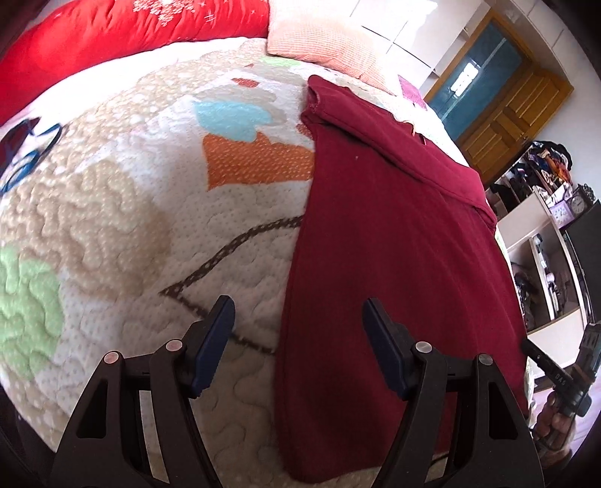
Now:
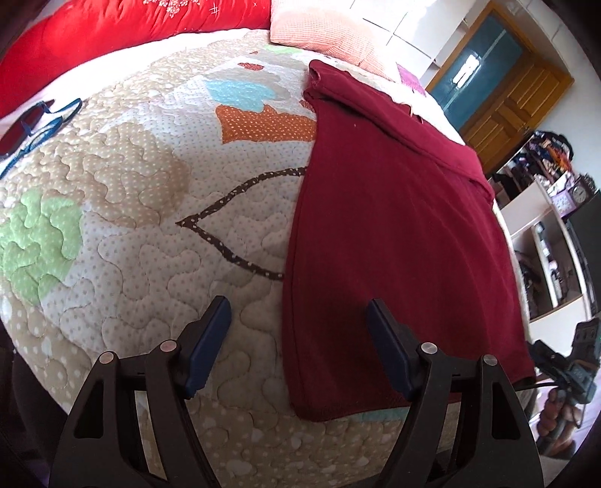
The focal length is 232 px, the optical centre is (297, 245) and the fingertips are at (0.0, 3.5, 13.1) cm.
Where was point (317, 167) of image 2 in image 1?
[314, 216]
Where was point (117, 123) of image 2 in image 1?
[93, 161]
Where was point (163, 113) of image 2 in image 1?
[144, 147]
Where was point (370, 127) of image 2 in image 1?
[372, 156]
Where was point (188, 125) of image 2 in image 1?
[169, 165]
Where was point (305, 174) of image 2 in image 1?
[301, 224]
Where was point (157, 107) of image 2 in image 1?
[138, 139]
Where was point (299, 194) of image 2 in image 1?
[293, 251]
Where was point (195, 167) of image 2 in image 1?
[177, 221]
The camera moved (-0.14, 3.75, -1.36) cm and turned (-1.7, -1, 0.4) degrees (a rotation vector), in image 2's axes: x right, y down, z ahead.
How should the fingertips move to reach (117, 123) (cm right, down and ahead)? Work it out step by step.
Match in image 1: (93, 161)
Lens distortion: too large to triangulate
Depth by eye ≈ 13.7 cm
Right of the camera ≈ -16.1 cm
Down from the camera ≈ -10.9 cm
From the fingertips = (right, down, depth) − fingertips = (-16.1, -10.9, 13.7) − (0.0, 3.5, 13.1) = (-16.1, -14.4, 0.6) cm
If I closed now, would that point be between the fingertips? no
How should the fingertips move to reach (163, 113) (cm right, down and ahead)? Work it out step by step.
Match in image 1: (144, 147)
Lens distortion: too large to triangulate
Depth by eye ≈ 16.4 cm
Right of the camera ≈ -12.6 cm
Down from the camera ≈ -12.5 cm
From the fingertips = (right, down, depth) − fingertips = (-12.6, -12.5, 16.4) − (0.0, 3.5, 13.1) = (-12.6, -16.0, 3.3) cm
If I closed now, would that point be between the fingertips? no
